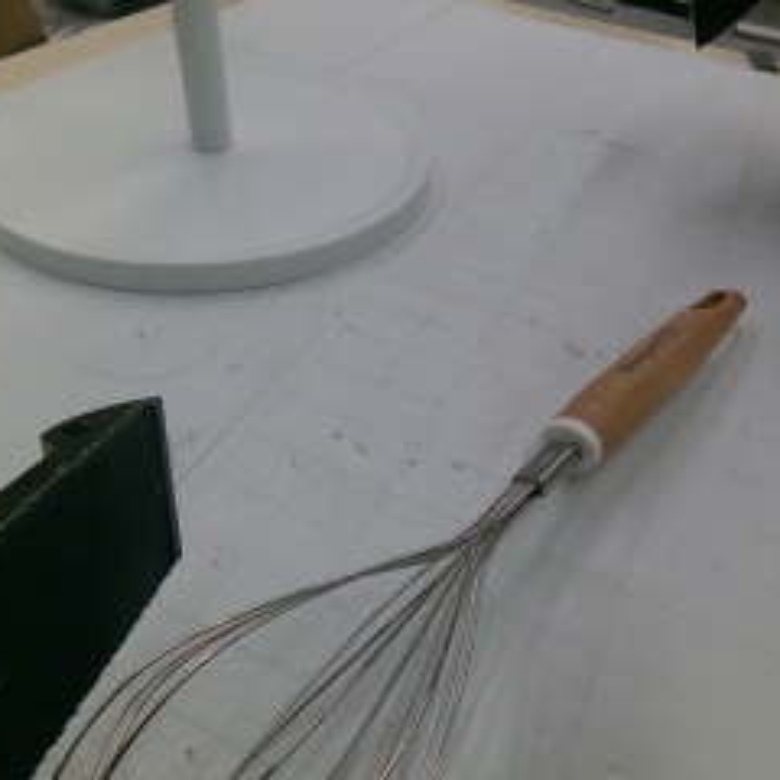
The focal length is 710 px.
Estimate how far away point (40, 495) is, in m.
0.068
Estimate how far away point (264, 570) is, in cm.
18.5
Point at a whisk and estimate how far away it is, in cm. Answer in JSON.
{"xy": [388, 680], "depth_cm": 16.6}
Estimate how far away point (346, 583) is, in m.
0.184
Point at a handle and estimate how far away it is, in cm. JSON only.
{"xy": [612, 404], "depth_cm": 21.0}
